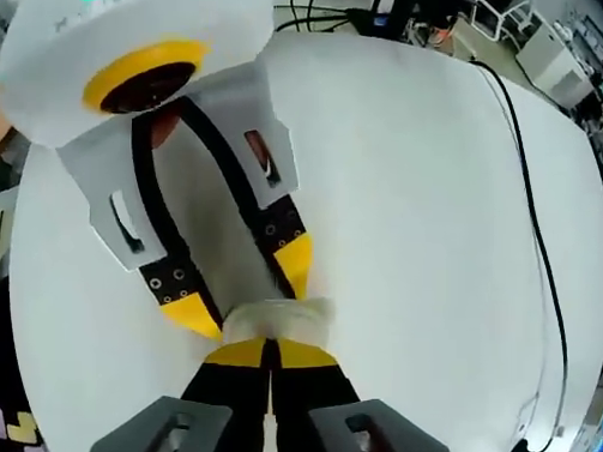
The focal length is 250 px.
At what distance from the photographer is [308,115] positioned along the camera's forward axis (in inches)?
7.09

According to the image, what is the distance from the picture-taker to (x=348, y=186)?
6.73 inches

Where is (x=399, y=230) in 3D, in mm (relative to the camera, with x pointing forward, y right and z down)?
(169, 69, 3)

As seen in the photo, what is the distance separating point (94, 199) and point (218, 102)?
6.4 centimetres

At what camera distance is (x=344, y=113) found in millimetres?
184

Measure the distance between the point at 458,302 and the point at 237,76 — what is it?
0.673 ft

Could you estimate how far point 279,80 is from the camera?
18.5cm

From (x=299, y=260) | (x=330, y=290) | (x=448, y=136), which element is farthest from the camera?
(x=448, y=136)

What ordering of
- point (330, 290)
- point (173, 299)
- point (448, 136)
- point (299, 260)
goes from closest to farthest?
point (173, 299), point (299, 260), point (330, 290), point (448, 136)

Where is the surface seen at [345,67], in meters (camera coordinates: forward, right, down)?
(0.196, 0.044, -0.144)

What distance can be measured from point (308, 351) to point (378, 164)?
13.8 cm

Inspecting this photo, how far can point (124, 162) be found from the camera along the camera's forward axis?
77 mm

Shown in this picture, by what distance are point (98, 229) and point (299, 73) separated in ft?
0.625

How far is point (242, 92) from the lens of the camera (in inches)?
3.51

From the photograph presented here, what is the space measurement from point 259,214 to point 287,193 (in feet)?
0.052

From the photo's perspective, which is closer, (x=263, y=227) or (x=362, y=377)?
(x=263, y=227)

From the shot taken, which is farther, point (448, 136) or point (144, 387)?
point (448, 136)

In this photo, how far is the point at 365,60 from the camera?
0.202 metres

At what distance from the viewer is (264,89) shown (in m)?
0.093

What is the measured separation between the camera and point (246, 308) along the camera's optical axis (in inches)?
5.06

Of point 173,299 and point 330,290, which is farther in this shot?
point 330,290

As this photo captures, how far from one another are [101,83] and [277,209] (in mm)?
93

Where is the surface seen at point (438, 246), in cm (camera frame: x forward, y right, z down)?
(17.0, 10.3, 1.5)
